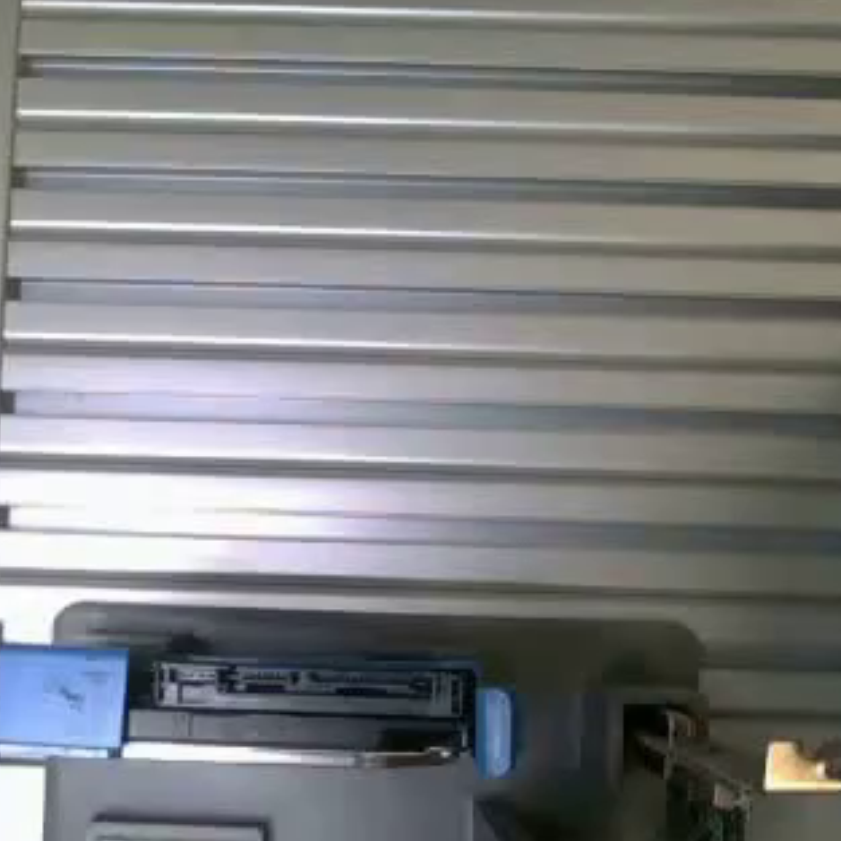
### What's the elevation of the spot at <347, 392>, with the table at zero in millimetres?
It's 0 millimetres up.

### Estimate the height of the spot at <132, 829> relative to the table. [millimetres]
Its height is 21 millimetres.

